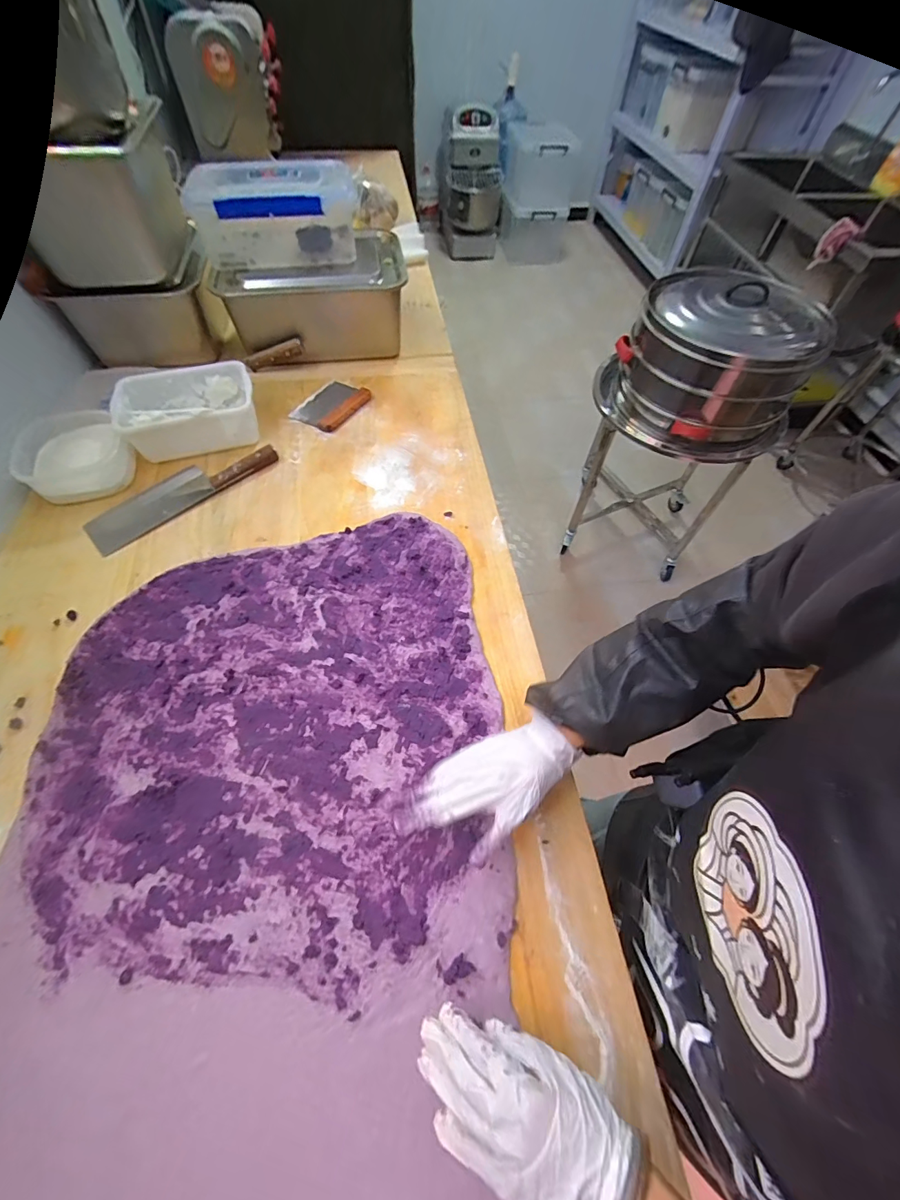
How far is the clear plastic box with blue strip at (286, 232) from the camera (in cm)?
84.8
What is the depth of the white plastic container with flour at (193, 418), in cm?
77.9
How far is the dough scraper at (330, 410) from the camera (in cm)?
87.0
